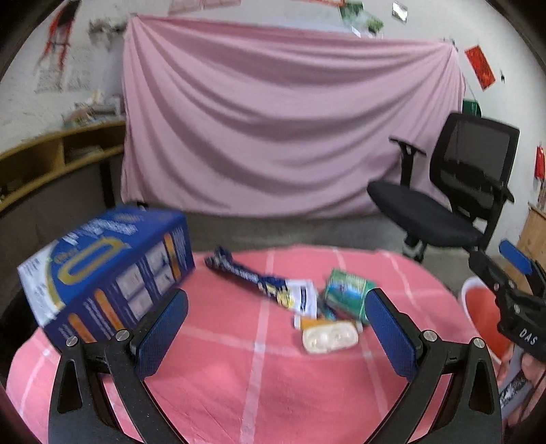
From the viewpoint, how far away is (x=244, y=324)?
0.179 meters

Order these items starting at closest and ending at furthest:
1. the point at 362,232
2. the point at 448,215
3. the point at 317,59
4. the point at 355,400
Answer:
the point at 355,400
the point at 448,215
the point at 317,59
the point at 362,232

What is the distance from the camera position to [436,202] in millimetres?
691

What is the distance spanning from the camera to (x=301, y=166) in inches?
35.99

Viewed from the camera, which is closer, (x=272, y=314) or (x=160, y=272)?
(x=160, y=272)

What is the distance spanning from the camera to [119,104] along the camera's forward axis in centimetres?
68.5

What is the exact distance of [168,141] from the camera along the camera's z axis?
2.668 ft

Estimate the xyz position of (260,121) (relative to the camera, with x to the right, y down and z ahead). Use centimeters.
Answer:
(-5.9, -47.1, 81.0)

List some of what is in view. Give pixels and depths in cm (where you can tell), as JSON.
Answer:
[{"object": "pink sheet", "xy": [280, 130], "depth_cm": 84.0}, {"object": "black office chair", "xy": [454, 202]}, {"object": "cream plastic blister", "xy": [329, 339], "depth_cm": 15.9}, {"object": "pink checked tablecloth", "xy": [259, 376], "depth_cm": 13.1}, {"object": "green packet", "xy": [346, 290], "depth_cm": 22.3}, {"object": "bin", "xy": [481, 307]}]

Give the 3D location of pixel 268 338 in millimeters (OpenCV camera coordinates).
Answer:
(-5, 95, 167)

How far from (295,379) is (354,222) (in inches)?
42.97

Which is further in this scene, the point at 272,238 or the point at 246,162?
the point at 272,238

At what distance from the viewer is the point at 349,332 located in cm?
16.6

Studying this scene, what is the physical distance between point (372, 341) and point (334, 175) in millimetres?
864

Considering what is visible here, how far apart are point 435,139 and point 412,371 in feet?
4.003

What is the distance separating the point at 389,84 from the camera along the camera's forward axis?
2.355ft

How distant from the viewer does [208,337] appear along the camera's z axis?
0.515ft

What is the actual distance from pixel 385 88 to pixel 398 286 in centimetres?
97.0
